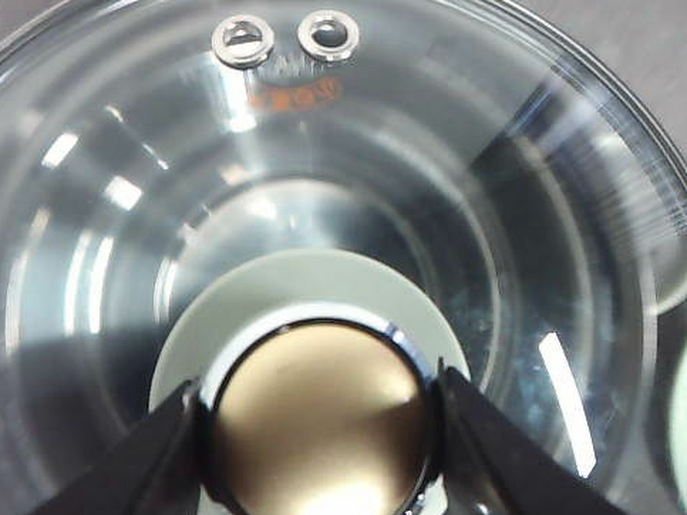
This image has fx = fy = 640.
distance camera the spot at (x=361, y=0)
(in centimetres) About 17.8 centimetres
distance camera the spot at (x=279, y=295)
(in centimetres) About 13.2 centimetres
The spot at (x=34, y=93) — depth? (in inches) About 6.7 inches
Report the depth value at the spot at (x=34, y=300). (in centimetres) About 22.0 centimetres
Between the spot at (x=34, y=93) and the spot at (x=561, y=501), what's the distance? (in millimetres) About 158 millimetres
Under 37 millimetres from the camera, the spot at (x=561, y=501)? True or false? False
